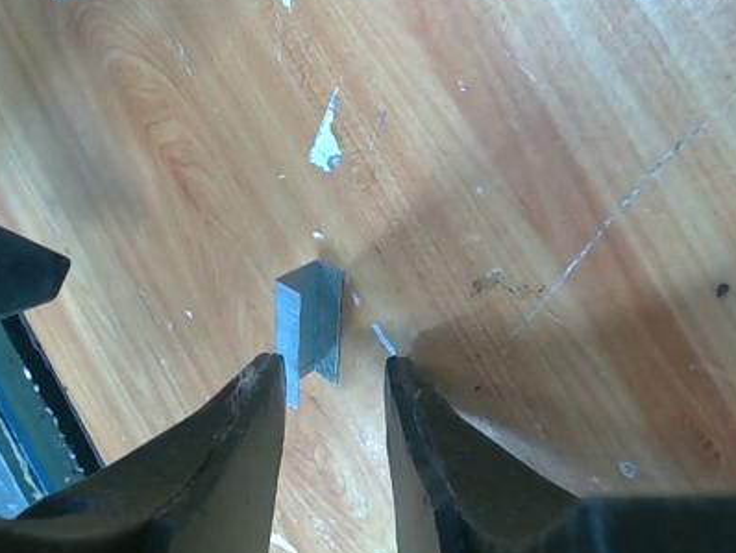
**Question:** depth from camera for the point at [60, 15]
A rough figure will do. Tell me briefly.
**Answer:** 8 inches, roughly.

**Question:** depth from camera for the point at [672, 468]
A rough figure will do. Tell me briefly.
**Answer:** 4 inches, roughly.

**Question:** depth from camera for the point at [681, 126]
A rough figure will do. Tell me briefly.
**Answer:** 4 inches, roughly.

